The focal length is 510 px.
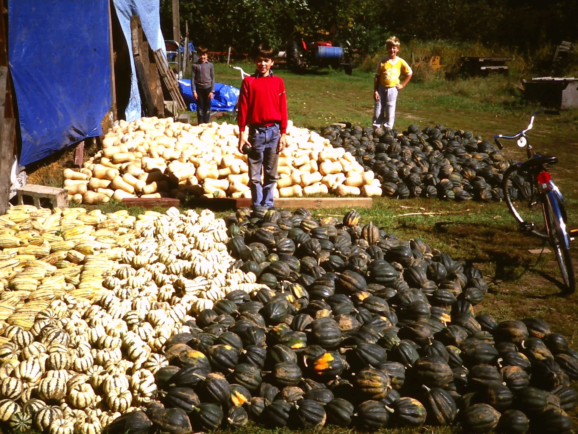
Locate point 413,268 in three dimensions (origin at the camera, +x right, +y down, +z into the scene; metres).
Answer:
(1.36, 0.56, 5.61)

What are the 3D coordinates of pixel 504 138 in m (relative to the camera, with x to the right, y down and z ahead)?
(3.00, -1.10, 7.15)

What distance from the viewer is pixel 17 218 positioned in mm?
6476

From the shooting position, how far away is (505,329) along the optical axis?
4.60 meters

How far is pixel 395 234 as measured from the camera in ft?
25.0

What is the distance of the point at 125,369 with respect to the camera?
408 cm

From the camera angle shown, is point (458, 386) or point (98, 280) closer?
point (458, 386)

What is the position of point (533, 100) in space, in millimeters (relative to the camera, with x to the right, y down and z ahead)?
(9548, -4521, 19981)

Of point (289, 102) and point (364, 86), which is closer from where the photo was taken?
point (289, 102)

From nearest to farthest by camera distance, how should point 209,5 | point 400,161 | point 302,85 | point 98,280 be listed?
point 98,280, point 400,161, point 302,85, point 209,5

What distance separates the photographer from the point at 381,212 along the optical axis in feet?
28.4

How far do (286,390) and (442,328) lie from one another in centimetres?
162

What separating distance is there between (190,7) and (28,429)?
103 ft

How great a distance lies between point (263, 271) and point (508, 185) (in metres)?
5.99

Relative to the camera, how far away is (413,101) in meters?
20.9

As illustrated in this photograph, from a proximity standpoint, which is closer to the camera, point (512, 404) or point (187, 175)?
point (512, 404)

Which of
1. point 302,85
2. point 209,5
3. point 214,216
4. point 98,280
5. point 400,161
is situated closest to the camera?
point 98,280

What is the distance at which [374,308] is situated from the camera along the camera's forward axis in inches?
192

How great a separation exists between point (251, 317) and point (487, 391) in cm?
202

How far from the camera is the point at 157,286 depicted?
201 inches

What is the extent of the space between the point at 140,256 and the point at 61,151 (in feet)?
16.7

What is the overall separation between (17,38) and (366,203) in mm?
6323

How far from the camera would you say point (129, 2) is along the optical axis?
12237 millimetres
